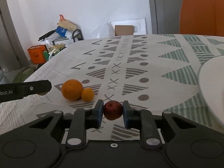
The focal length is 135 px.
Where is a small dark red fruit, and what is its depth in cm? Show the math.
Location: (113, 110)
Opposite edges: (112, 100), (112, 120)
Span in the image = 120 − 100 = 20 px
True span ≈ 1.9 cm
Depth = focal length × true span / span in the image = 135 × 1.9 / 20 = 12.8 cm
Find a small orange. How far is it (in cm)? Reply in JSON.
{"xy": [87, 94], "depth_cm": 23.7}
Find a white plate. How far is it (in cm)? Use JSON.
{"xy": [218, 67], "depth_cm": 20.3}
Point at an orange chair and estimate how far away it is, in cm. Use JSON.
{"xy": [214, 15], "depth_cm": 53.8}
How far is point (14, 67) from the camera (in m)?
2.365
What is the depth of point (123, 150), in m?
0.052
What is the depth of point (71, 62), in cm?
39.8
